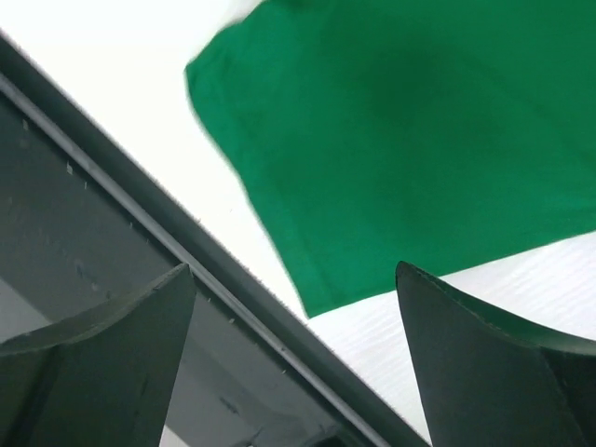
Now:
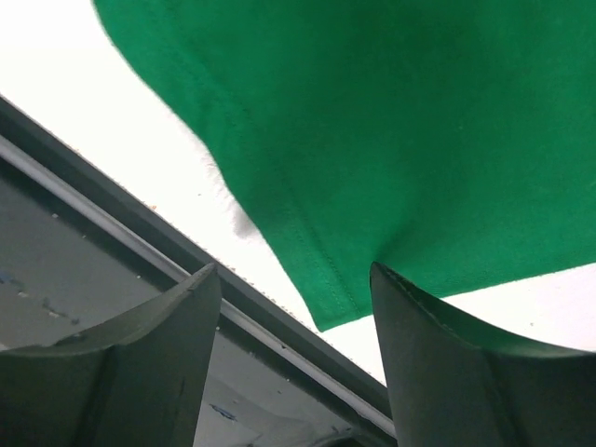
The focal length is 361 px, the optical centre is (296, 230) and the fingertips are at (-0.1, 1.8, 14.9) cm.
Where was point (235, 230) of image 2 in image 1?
[253, 234]
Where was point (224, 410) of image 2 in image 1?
[230, 403]
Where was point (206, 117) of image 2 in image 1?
[242, 156]
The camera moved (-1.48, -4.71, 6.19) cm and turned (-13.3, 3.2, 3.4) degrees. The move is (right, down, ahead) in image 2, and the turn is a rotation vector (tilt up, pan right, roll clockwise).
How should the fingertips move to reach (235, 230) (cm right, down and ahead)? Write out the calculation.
Match in image 1: (253, 234)
Lens distortion: small
With the camera's turn undone = (253, 234) rotated by (13.3, -3.2, -3.4) degrees = (229, 152)
Disparity in y = 152 − 230 = -78 px
Pixels from centre = 152 − 230 = -78 px
Depth = (focal length × move down − pixels from centre × move ahead) / disparity = (361 × (-4.71) − (-78) × 6.19) / (-78) = (-1700.31 − (-482.82)) / (-78) = -1217.49 / (-78) = 15.6 cm
Right of the camera = (x − centre x) × depth / focal length = (235 − 296) × 15.6 / 361 = -2.6 cm
Down from the camera = (y − centre y) × depth / focal length = (230 − 230) × 15.6 / 361 = 0.0 cm
Offset = (right, down, depth) − fingertips = (-2.6, 0.0, 15.6) − (-0.1, 1.8, 14.9) = (-2.5, -1.8, 0.7) cm
Would closing now pinch that exact spot? no
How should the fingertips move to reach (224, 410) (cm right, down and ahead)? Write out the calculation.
Match in image 1: (230, 403)
Lens distortion: small
With the camera's turn undone = (230, 403) rotated by (13.3, -3.2, -3.4) degrees = (222, 314)
Disparity in y = 314 − 410 = -96 px
Pixels from centre = 314 − 230 = 84 px
Depth = (focal length × move down − pixels from centre × move ahead) / disparity = (361 × (-4.71) − 84 × 6.19) / (-96) = (-1700.31 − 519.96) / (-96) = -2220.27 / (-96) = 23.1 cm
Right of the camera = (x − centre x) × depth / focal length = (224 − 296) × 23.1 / 361 = -4.6 cm
Down from the camera = (y − centre y) × depth / focal length = (410 − 230) × 23.1 / 361 = 11.5 cm
Offset = (right, down, depth) − fingertips = (-4.6, 11.5, 23.1) − (-0.1, 1.8, 14.9) = (-4.5, 9.7, 8.2) cm
Would closing now pinch that exact spot? no
